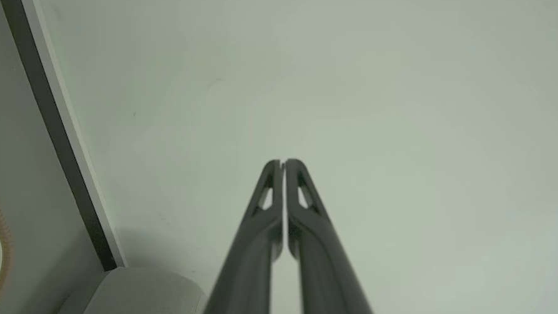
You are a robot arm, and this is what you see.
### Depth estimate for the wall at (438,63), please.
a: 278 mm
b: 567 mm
b: 567 mm

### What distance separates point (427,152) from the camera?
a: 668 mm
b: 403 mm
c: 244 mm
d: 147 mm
a: 668 mm

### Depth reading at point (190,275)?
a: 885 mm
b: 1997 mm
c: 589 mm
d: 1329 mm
a: 885 mm

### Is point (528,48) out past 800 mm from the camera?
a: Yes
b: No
b: No

